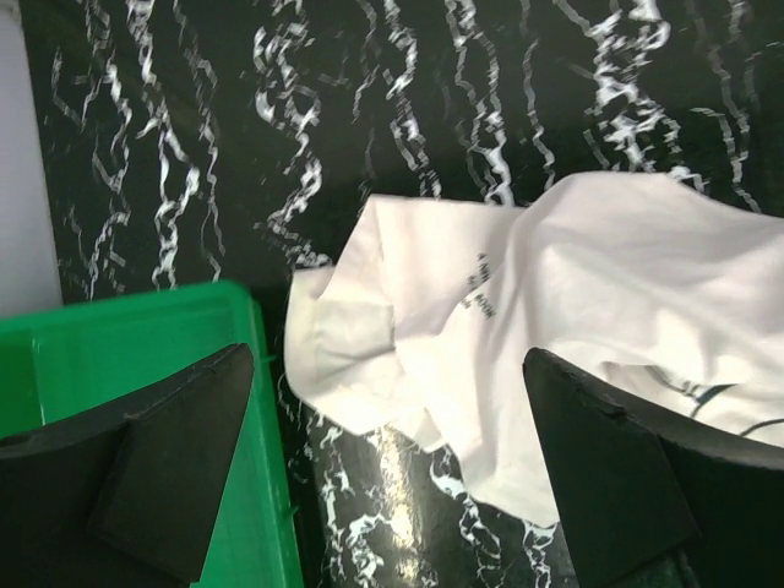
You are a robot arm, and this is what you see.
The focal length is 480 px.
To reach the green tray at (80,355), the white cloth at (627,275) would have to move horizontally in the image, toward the left.
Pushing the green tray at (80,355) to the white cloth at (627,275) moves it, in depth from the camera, closer
